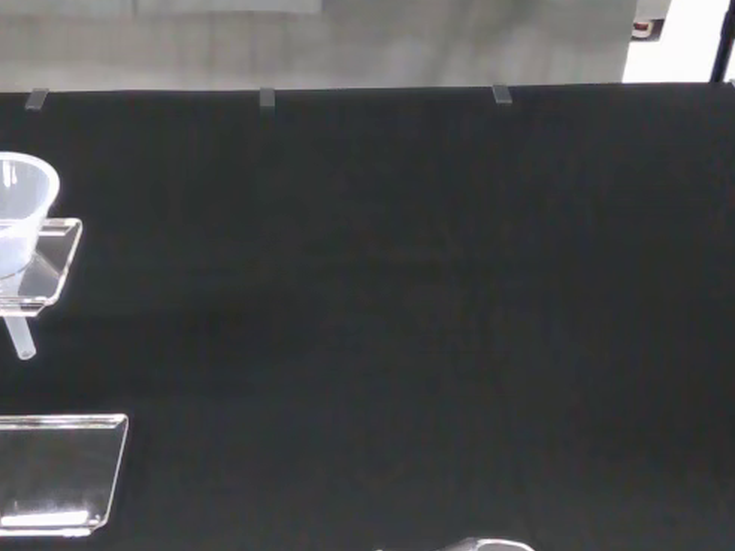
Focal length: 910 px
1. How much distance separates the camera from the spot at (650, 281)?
80.6 centimeters
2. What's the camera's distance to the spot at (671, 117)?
103.9 centimeters
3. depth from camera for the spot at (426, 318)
75.5 centimeters
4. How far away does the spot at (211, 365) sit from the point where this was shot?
70.1 centimeters
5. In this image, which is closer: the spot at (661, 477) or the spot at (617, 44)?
the spot at (661, 477)
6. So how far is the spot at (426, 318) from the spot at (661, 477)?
21.9 centimeters
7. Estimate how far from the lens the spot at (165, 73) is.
133.3 centimeters
